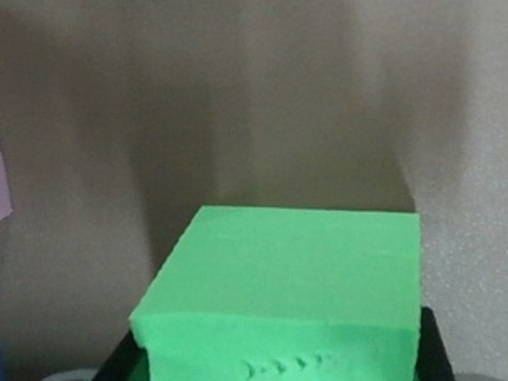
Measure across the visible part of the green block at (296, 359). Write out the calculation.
Physical size ≈ 5.3 cm
Edges: (149, 359), (415, 359)
Apparent size = 415 - 149 = 266 px
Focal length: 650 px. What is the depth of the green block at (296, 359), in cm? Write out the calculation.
Distance = focal length · physical size / apparent size = 650 · 5.3 / 266 = 13.0 cm
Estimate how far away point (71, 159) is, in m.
0.183
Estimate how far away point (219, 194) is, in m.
0.184
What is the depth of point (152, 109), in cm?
17.9
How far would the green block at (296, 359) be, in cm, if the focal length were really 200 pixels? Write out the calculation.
Distance = focal length · physical size / apparent size = 200 · 5.3 / 266 = 4.0 cm
